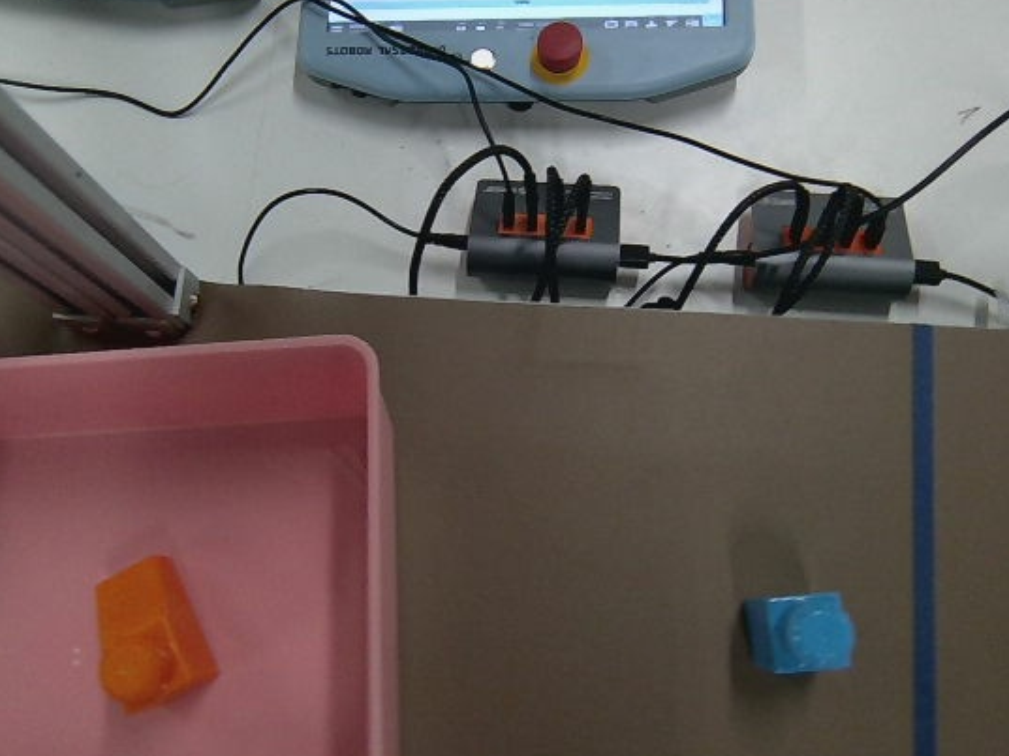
How wide is the small blue block where the fingers would close on it? Roughly is fine. Tell me briefly. Answer: The small blue block: about 3 cm.
